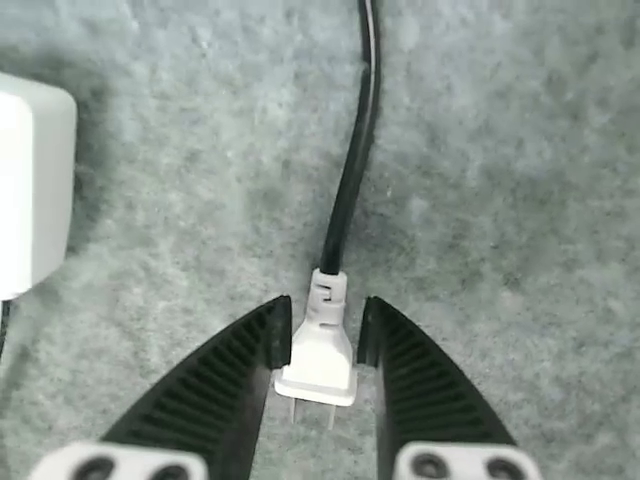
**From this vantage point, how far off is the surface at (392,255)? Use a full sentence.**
Seen from the camera, the surface at (392,255) lies at a depth of 13.4 cm.

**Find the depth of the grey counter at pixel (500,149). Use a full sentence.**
The range from the camera to the grey counter at pixel (500,149) is 12.3 cm.

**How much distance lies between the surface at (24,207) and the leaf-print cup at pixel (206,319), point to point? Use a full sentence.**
There isn't a leaf-print cup in this view.

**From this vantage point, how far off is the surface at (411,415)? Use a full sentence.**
Relative to the camera, the surface at (411,415) sits at a depth of 8.6 cm.

